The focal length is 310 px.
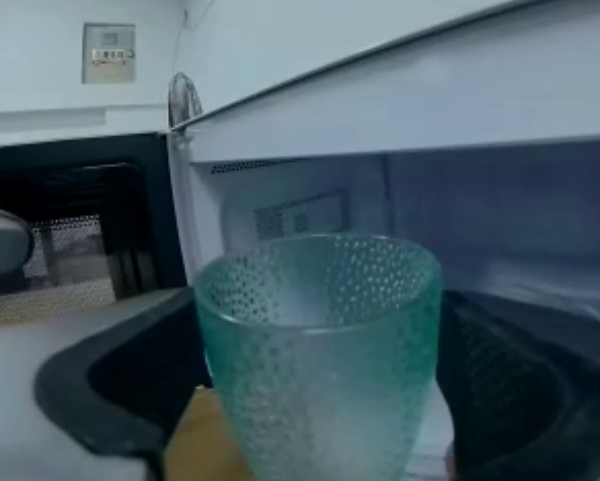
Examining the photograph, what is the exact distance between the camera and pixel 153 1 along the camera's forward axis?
203.4cm

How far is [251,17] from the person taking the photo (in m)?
1.308

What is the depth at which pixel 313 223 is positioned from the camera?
0.363 m

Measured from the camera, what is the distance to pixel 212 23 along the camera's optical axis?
1.715 m

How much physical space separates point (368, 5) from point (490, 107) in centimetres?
97.2

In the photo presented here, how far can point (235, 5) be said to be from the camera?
1.418 metres

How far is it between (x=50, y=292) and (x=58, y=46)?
109.74 inches

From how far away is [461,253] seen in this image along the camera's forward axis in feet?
1.148

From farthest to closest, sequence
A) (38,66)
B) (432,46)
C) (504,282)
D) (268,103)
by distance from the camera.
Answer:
(38,66) > (504,282) > (268,103) > (432,46)

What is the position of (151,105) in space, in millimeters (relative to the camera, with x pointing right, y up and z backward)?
(-1302, 1068, -2343)

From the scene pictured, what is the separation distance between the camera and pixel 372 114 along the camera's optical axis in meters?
0.083

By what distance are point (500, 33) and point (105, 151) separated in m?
0.253

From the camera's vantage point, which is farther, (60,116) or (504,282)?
(60,116)

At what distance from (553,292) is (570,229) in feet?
0.218

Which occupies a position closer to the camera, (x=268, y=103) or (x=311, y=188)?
(x=268, y=103)

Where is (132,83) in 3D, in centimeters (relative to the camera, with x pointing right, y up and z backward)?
(-144.4, 121.6, -220.1)

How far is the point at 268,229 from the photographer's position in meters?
0.326

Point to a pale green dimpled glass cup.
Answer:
(325,371)
